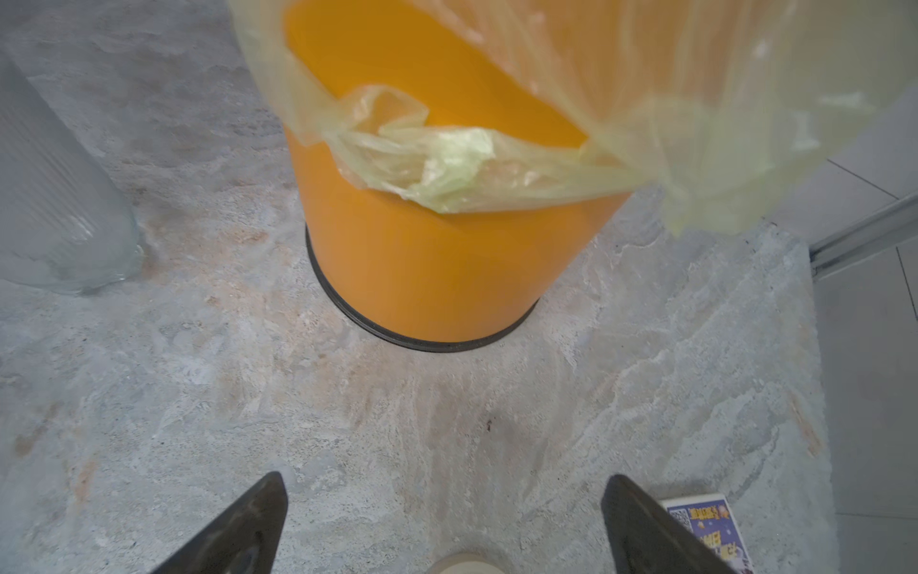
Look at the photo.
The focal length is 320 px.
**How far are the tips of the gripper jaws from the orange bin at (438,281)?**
10.5 centimeters.

